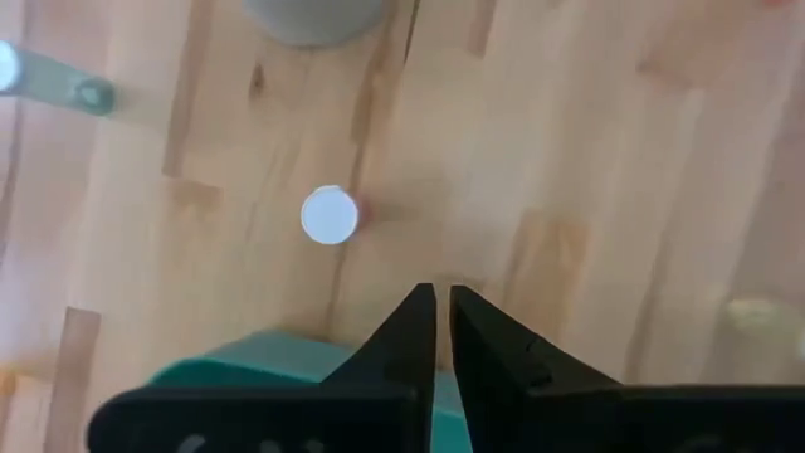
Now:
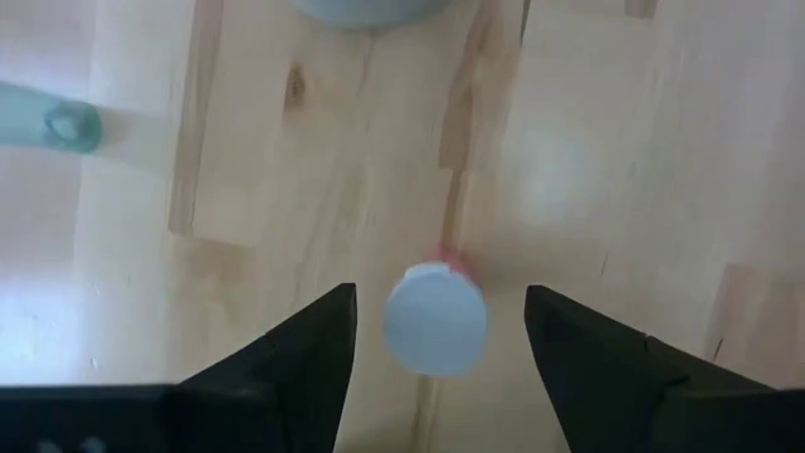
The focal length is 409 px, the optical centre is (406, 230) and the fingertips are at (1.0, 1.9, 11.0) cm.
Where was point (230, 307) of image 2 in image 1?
[204, 231]
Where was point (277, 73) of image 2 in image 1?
[244, 69]
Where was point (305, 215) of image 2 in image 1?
[259, 169]
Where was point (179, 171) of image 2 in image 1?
[172, 132]
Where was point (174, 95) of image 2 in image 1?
[170, 78]
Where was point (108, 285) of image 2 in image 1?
[115, 210]
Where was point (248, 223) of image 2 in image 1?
[221, 172]
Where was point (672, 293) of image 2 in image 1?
[491, 224]
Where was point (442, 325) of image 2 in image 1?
[332, 217]
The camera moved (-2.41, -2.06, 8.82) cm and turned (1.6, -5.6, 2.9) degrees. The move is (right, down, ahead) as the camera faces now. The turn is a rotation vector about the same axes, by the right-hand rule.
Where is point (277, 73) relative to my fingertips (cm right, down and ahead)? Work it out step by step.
Match in image 1: (244, 69)
Lens distortion: small, but the shift is too small to rely on once the turn is undone
Estimated depth ≈ 16.0 cm
Right of the camera = (x - centre x) * depth / focal length = (277 - 406) * 16.0 / 409 = -5.0 cm
Down from the camera = (y - centre y) * depth / focal length = (73 - 230) * 16.0 / 409 = -6.1 cm
From the fingertips = (right, down, depth) - fingertips = (-5.0, -6.1, 16.0) - (1.0, 1.9, 11.0) = (-6.0, -8.0, 5.0) cm
Between the fingers? no
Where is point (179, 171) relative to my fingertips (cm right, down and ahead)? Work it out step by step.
Match in image 1: (172, 132)
Lens distortion: small
With the camera's turn undone = (172, 132) rotated by (-1.6, 5.6, -2.9) degrees = (220, 159)
Shift in x = 220 - 179 = 41 px
Pixels from centre = 220 - 406 = -186 px
Depth = (focal length * move right - pixels from centre * move ahead) / shift = (409 * (-2.41) - (-186) * 8.82) / 41 = (-985.69 - (-1640.52)) / 41 = 654.83 / 41 = 16.0 cm
Right of the camera = (x - centre x) * depth / focal length = (179 - 406) * 16.0 / 409 = -8.9 cm
Down from the camera = (y - centre y) * depth / focal length = (171 - 230) * 16.0 / 409 = -2.3 cm
From the fingertips = (right, down, depth) - fingertips = (-8.9, -2.3, 16.0) - (1.0, 1.9, 11.0) = (-9.9, -4.2, 5.0) cm
Between the fingers? no
